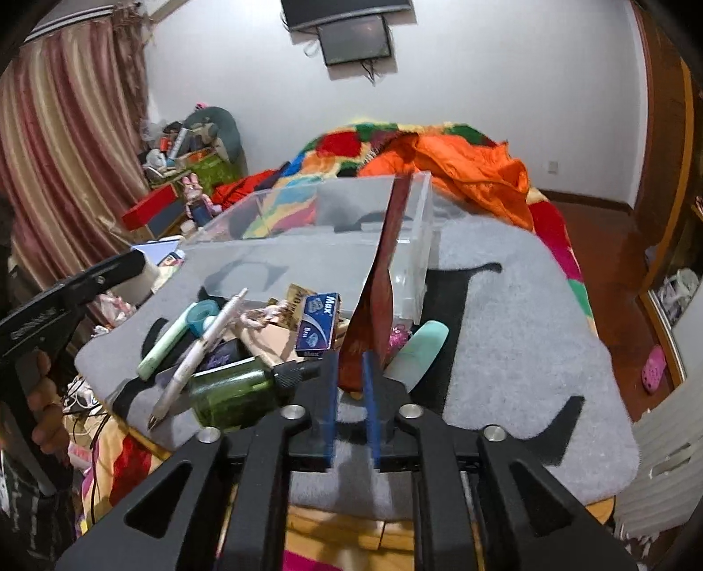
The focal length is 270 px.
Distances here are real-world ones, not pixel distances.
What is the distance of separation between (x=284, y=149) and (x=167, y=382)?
6.294 ft

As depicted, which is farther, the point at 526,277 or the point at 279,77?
the point at 279,77

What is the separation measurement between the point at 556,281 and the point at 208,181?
1848 millimetres

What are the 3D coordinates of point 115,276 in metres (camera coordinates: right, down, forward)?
(-0.153, -0.007, 0.128)

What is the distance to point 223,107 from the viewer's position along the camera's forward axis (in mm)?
1525

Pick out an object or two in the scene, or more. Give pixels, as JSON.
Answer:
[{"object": "flat red envelope", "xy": [381, 281]}]

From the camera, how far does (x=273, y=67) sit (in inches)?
51.71

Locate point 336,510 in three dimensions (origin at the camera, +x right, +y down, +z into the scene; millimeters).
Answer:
(-8, 122, 111)

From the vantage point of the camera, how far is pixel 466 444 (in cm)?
6.4

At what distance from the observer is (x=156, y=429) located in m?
0.155

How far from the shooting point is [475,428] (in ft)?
0.456

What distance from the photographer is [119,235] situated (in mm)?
1337

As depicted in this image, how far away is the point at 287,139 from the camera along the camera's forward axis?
1691mm

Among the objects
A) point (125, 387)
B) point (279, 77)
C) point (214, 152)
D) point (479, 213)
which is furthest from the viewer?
point (214, 152)

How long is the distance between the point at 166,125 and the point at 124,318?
1.779m

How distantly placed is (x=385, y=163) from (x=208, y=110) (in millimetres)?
1776

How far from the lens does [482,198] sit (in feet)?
1.359

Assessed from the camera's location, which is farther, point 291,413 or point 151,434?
point 151,434
